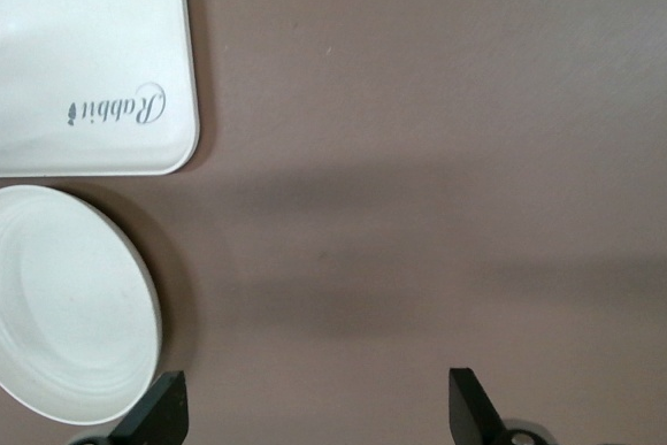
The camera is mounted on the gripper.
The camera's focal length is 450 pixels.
<question>Does the TCP fall short of the tray at (x=81, y=52) after 400 mm along its heading?</question>
<answer>no</answer>
<question>what is distance of the plate at (x=58, y=306) to the camera
Reply in plain English.</question>
<answer>The camera is 363 mm from the plate at (x=58, y=306).</answer>
<question>what sideways move puts the gripper in line with the tray at (x=81, y=52)? Reply in plain English.</question>
<answer>About 174 mm left, I think.</answer>
<question>Left of the end effector or right of it, where's the plate at (x=58, y=306)? Reply in plain English.</question>
<answer>My answer: left.</answer>
<question>quick one: wrist camera frame, up or down for the fingers to point at the tray at (x=81, y=52)
Reply in plain English.</question>
<answer>The answer is up.</answer>
